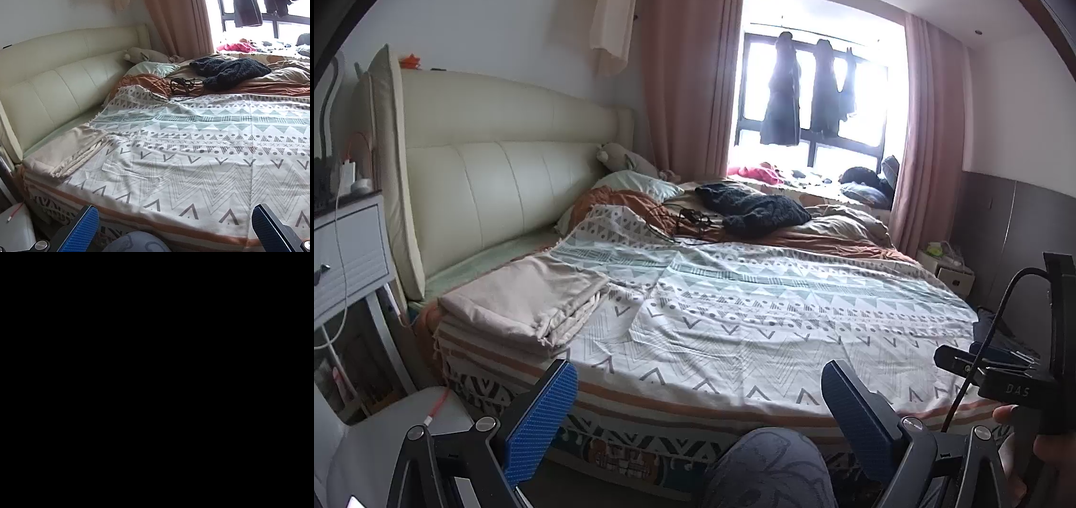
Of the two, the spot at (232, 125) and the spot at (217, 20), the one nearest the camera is the spot at (232, 125).
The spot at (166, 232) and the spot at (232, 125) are 18.6 inches apart.
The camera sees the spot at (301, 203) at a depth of 10.0 inches.
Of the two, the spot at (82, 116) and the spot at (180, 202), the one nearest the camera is the spot at (180, 202).
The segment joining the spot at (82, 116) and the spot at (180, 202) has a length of 41.2 inches.
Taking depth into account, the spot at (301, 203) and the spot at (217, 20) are 106.5 inches apart.
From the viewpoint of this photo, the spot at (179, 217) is 12.9 inches away.
